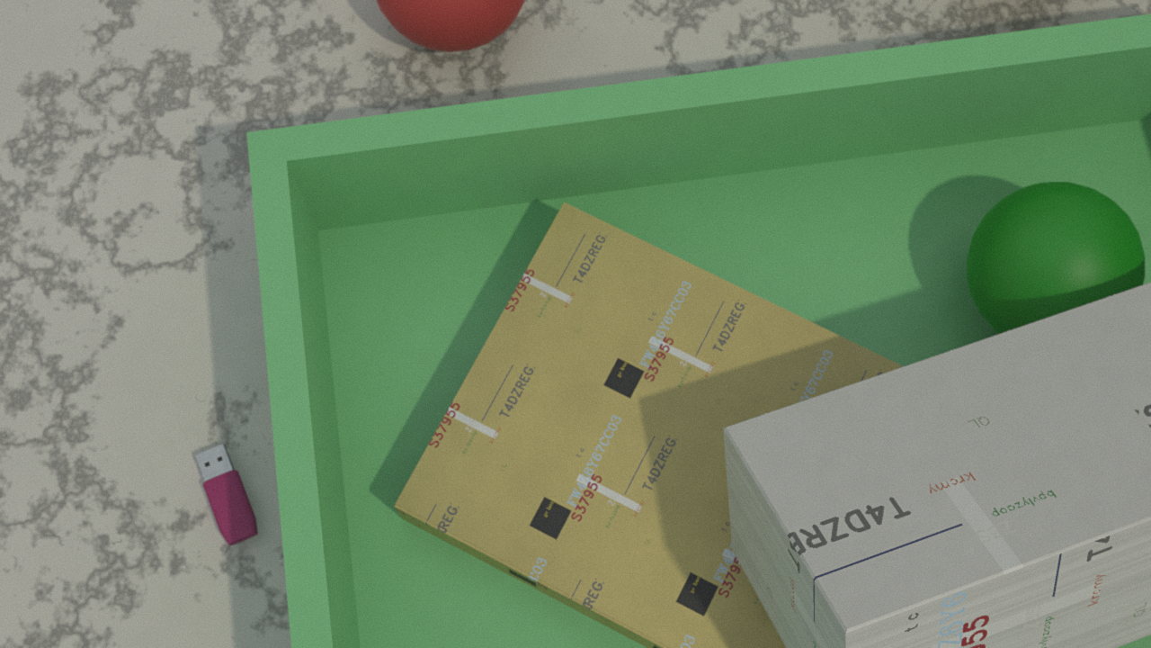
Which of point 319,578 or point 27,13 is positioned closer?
point 319,578

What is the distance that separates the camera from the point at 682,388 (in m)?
0.559

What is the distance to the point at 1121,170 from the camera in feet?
2.028

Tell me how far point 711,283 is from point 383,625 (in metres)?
0.184

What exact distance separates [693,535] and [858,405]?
0.087m

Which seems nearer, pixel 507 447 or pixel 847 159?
pixel 507 447

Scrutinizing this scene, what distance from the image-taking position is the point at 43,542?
1.876 feet

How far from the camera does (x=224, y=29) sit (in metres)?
0.639

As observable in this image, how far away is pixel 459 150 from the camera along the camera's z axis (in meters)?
0.553

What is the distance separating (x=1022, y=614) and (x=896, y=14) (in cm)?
29.5

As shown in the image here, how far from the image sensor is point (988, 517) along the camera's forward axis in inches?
17.86

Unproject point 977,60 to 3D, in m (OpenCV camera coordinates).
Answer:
(0.153, -0.100, 0.553)

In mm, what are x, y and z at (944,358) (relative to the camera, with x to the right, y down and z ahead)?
(129, 12, 506)

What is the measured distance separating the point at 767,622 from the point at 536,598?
9.1 centimetres

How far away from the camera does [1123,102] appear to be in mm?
604

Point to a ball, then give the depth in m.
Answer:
[1051, 254], 0.539 m

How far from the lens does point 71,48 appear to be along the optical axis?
63.6 cm
